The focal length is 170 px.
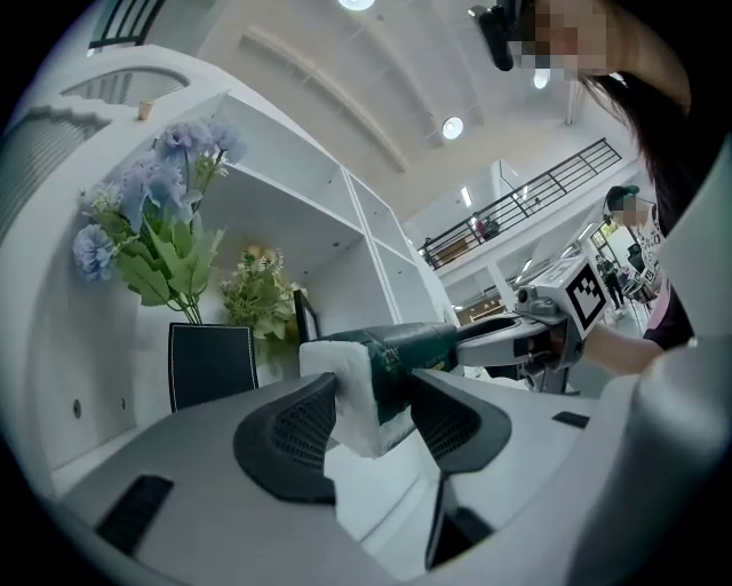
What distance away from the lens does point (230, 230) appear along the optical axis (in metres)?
0.243

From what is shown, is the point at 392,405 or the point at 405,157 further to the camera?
the point at 405,157

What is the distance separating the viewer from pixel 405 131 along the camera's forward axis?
3.570 metres

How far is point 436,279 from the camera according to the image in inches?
86.84

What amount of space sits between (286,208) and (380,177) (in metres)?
5.553

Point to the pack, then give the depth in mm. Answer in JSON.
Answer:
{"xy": [400, 345], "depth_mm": 101}

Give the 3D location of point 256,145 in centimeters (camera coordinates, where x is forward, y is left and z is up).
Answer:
(34.7, 31.1, 39.9)

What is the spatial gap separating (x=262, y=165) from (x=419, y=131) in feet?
17.423

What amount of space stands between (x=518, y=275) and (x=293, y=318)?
658.2cm

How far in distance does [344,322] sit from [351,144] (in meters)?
5.076

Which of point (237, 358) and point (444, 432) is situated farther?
point (237, 358)

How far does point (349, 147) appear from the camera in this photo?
3.743 metres

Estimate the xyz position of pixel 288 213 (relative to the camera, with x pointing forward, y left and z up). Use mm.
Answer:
(264, 135, 128)

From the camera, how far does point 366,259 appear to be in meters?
0.359

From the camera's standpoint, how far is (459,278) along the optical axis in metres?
3.705

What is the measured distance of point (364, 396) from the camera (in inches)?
3.33

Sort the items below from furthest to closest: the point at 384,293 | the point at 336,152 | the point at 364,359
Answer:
the point at 336,152
the point at 384,293
the point at 364,359

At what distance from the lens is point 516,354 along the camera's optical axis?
133 millimetres
